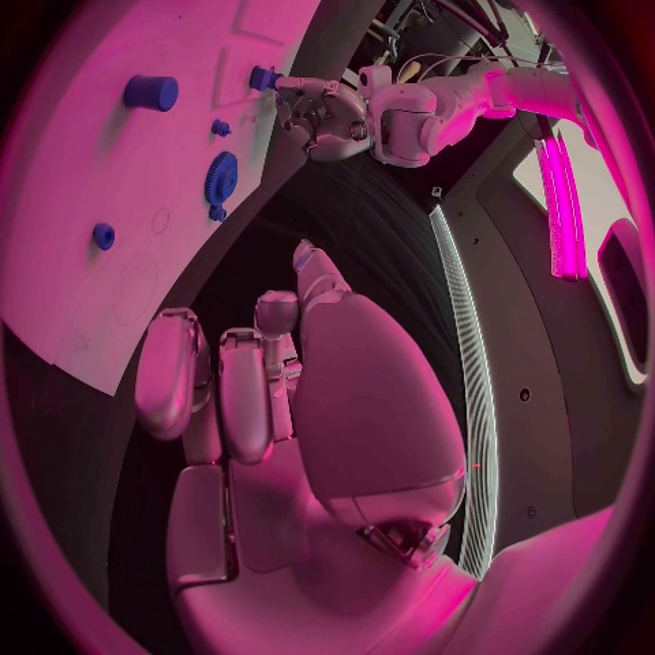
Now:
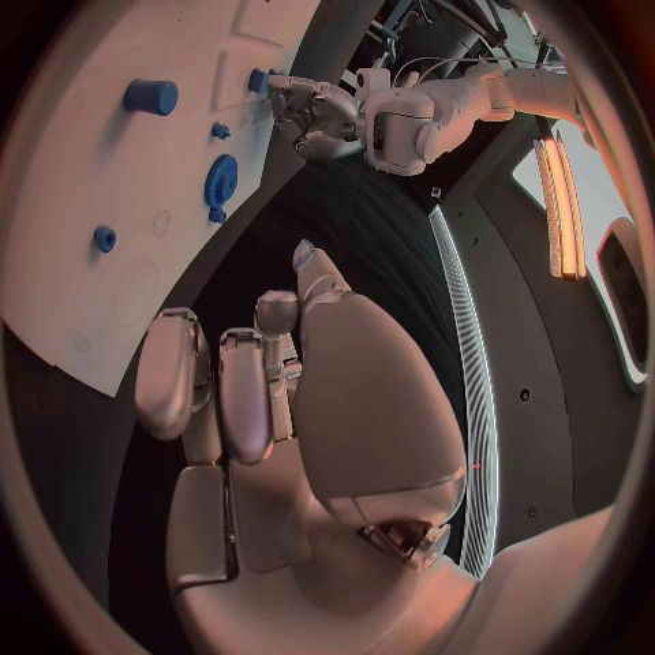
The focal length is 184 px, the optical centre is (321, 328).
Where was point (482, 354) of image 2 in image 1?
[482, 354]
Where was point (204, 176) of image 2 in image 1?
[204, 174]
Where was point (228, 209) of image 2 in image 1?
[228, 207]
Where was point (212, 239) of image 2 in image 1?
[212, 237]
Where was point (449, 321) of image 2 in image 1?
[449, 320]
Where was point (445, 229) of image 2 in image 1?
[445, 228]
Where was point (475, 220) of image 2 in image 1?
[475, 220]
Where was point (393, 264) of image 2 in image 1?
[394, 263]
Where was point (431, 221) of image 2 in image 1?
[432, 220]
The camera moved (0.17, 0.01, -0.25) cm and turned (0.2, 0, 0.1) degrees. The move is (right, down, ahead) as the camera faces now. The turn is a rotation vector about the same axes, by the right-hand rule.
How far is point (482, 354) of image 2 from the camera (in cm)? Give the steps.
Same point in image 1: (482, 354)
Lens distortion: too large to triangulate
Depth by eye: about 124.9 cm
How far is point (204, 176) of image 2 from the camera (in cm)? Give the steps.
Same point in image 1: (204, 174)
Lens distortion: too large to triangulate
Depth by eye: about 16.2 cm
